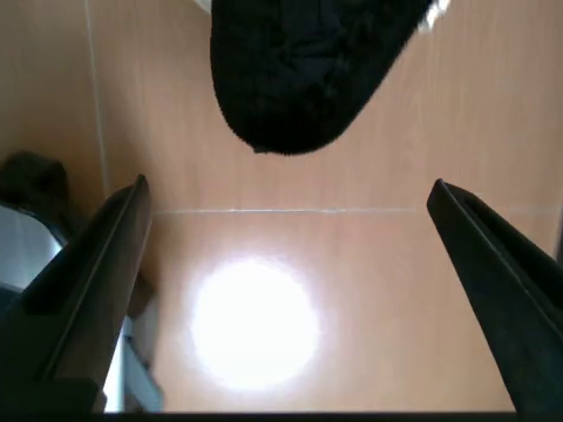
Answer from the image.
[request] Does the spot at pixel (x=143, y=109) or the spot at pixel (x=214, y=334) sit farther from the camera?
[reply] spot at pixel (x=214, y=334)
[request] Does the spot at pixel (x=304, y=24) or the spot at pixel (x=246, y=229) sit farther from the camera?
[reply] spot at pixel (x=246, y=229)
[request] Does the spot at pixel (x=250, y=405) or the spot at pixel (x=287, y=101) sit farther from the camera?
[reply] spot at pixel (x=250, y=405)
[request] What is the depth value of the spot at pixel (x=399, y=389) (inches)? Just the number.
[reply] 30.5
[request] How far apart are the spot at pixel (x=143, y=109) and the spot at pixel (x=246, y=229) in real space, point to point (inches)? Just the number.
[reply] 10.4
